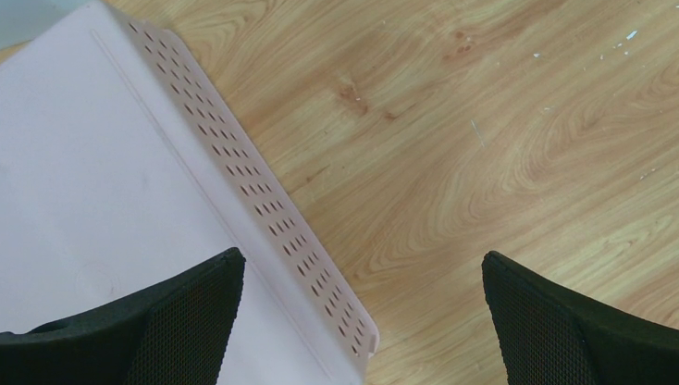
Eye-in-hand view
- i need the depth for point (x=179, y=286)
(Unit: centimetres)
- Roughly 10.4 cm from the viewpoint.
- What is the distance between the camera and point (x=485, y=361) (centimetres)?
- 29.3 cm from the camera.
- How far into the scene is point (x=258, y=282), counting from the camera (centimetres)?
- About 22.4 cm.
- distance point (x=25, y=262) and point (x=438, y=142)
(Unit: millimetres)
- That's roughly 271 mm.
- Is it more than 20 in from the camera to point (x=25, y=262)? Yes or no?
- no
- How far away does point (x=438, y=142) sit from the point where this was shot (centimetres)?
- The depth is 29.4 cm.
